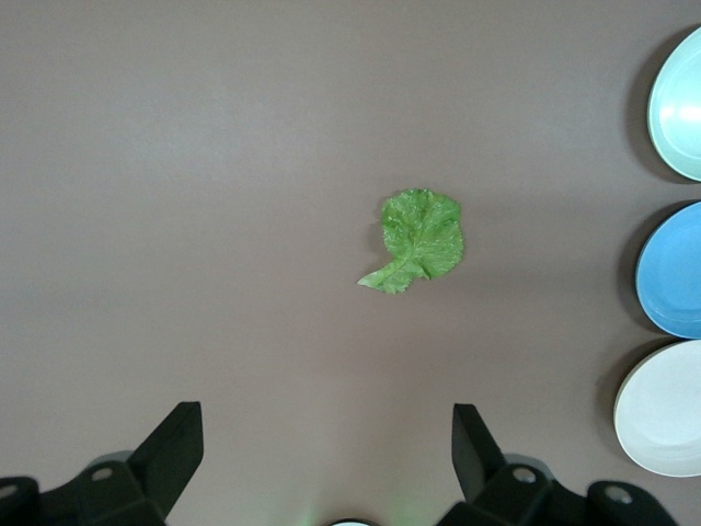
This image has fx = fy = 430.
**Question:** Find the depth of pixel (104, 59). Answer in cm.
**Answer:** 54.3 cm

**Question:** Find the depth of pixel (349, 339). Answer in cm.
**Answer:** 62.6 cm

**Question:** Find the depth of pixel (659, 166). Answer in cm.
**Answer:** 56.7 cm

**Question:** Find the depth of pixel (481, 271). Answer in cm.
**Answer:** 60.2 cm

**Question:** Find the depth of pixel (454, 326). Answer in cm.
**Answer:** 62.0 cm

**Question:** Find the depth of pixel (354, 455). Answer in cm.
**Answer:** 67.0 cm

